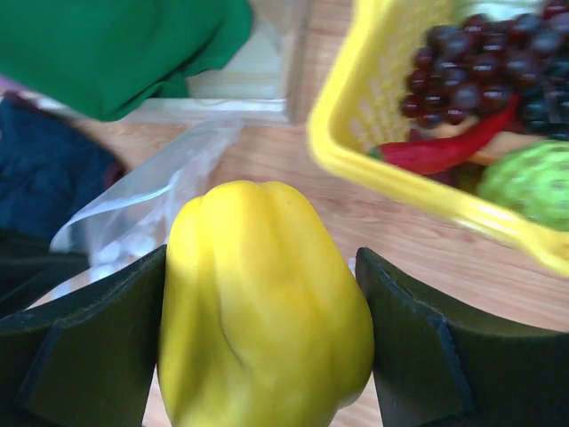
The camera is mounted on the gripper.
Compute the depth of pixel <69, 124> in camera coordinates. Use cm. Roughly is fine.
=> 57 cm
Would you say pixel <172, 132> or pixel <463, 272> is farther from the camera?
=> pixel <172, 132>
Measure how far pixel <391, 87> and pixel <406, 65> are from each other. Use cm. Roughly is fine.
=> 3 cm
Would you say pixel <383, 86> sits under 40 cm away from the camera?
=> yep
Is pixel <249, 106> or is pixel <406, 65> the farther one from the camera?
=> pixel <249, 106>
need distance pixel <383, 86> to pixel <69, 124>
Use cm. Roughly is fine.
=> 53 cm
does pixel <391, 87> exceed 60 cm in distance from the camera
=> nope
